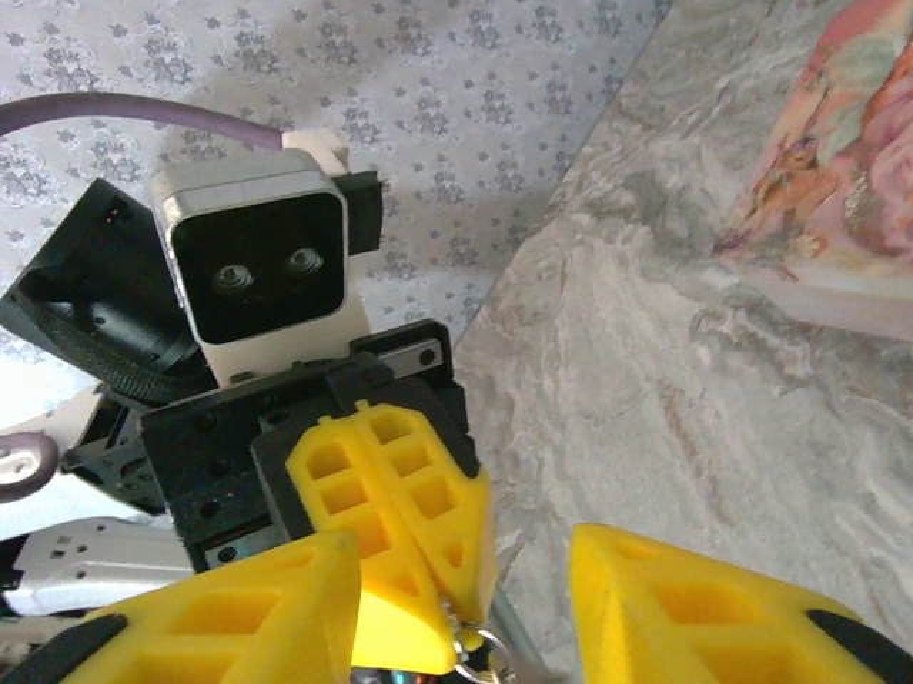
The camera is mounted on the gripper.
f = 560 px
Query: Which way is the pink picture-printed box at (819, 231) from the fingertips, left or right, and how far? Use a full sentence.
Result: Compared with the fingertips, the pink picture-printed box sits off to the side by 18.5 centimeters right.
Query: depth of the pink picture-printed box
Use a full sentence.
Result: The pink picture-printed box appears at a camera distance of 28.3 centimeters.
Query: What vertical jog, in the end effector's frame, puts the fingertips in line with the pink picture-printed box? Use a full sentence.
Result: Relative to where the jaws point in the wrist view, the pink picture-printed box is 0.3 centimeters up.
